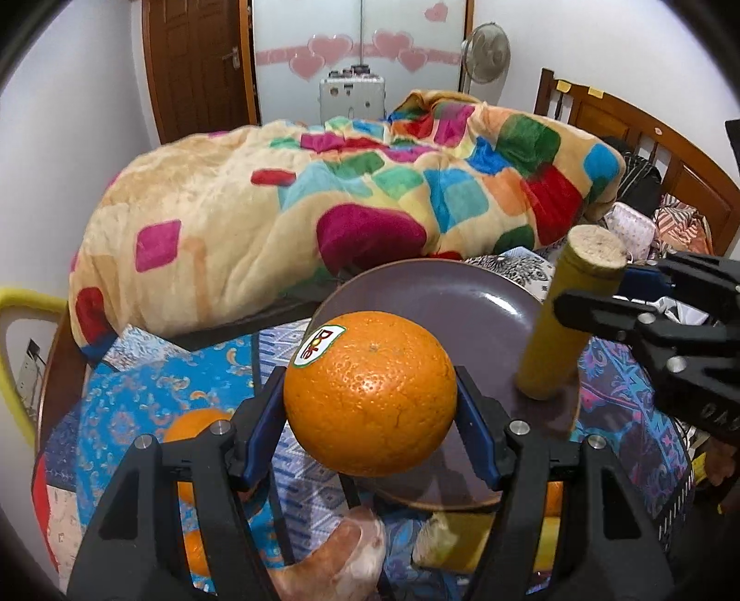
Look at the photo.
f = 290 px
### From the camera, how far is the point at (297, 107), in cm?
149.8 centimetres

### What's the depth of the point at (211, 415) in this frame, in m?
0.130 metres

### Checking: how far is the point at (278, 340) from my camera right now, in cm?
21.2 centimetres

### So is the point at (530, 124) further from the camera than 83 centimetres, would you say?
no

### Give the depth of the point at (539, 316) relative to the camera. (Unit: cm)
13.7 centimetres

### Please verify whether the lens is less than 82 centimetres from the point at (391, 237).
yes

